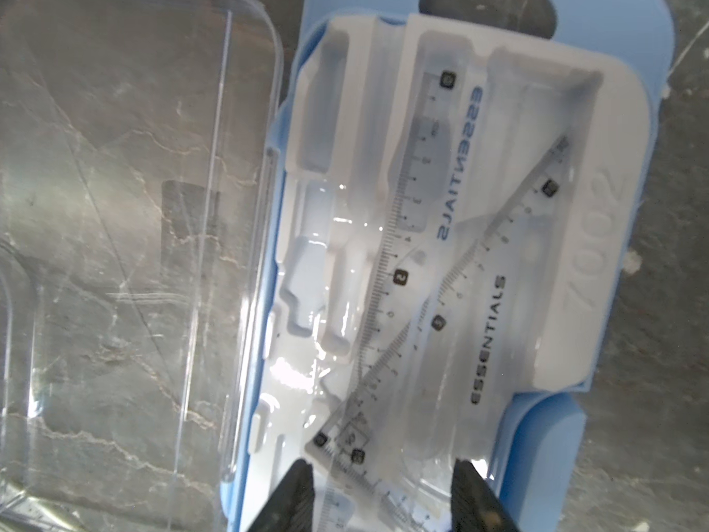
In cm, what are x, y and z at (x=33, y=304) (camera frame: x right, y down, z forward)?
(-11.5, 1.3, 13.7)

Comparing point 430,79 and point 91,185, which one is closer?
point 430,79

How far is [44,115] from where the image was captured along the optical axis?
0.129 metres

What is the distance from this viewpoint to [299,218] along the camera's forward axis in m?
0.106

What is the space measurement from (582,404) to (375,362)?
7.7 centimetres

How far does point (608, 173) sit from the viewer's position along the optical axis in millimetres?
87

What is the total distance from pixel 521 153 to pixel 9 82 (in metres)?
0.167

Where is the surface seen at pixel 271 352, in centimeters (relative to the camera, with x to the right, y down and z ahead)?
(-2.5, 2.5, 11.0)

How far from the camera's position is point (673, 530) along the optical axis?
0.112 m

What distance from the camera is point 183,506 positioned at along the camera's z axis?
13.6 cm

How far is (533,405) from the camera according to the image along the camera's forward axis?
96mm

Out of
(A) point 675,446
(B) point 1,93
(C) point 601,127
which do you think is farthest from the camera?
(B) point 1,93

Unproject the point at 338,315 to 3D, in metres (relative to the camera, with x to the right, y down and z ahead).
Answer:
(-0.004, 0.014, 0.103)

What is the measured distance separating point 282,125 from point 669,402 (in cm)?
15.4

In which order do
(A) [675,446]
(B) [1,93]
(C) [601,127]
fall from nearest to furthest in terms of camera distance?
1. (C) [601,127]
2. (A) [675,446]
3. (B) [1,93]

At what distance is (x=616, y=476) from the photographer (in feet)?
0.371

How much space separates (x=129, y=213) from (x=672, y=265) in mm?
184

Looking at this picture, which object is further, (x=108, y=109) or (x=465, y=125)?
(x=108, y=109)

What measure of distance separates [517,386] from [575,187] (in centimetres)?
5.4

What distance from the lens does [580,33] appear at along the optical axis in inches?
3.71

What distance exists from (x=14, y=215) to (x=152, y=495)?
107mm

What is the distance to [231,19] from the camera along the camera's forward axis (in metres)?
0.118
